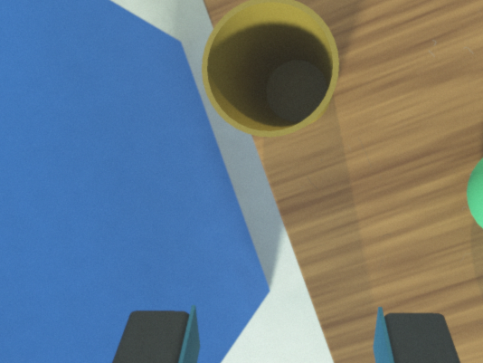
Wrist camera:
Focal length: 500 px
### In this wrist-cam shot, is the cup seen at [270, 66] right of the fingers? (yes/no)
No

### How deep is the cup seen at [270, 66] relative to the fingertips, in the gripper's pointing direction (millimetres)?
254

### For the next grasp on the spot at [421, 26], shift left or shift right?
right

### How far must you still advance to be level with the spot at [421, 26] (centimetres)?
26.7

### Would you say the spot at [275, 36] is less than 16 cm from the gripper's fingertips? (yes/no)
No

